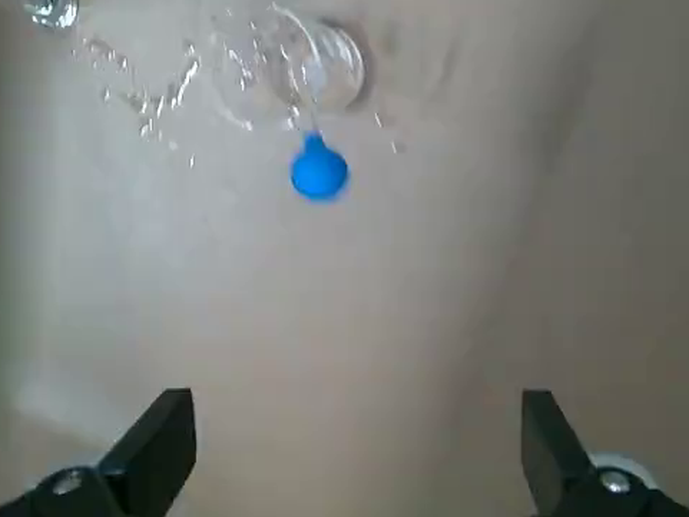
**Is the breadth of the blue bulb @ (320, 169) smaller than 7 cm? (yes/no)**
yes

